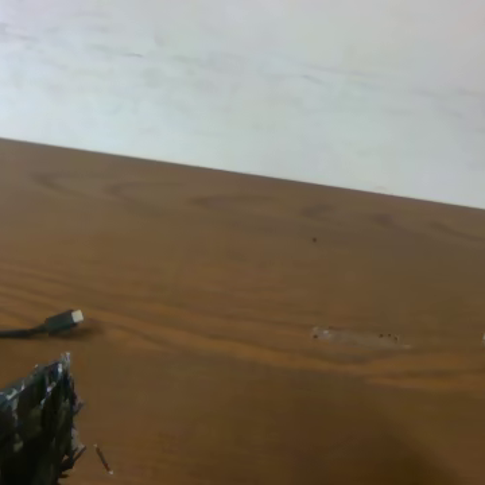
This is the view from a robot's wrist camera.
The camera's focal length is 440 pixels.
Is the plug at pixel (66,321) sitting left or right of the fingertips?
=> left
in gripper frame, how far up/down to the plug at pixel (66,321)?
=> down: 11.4 cm
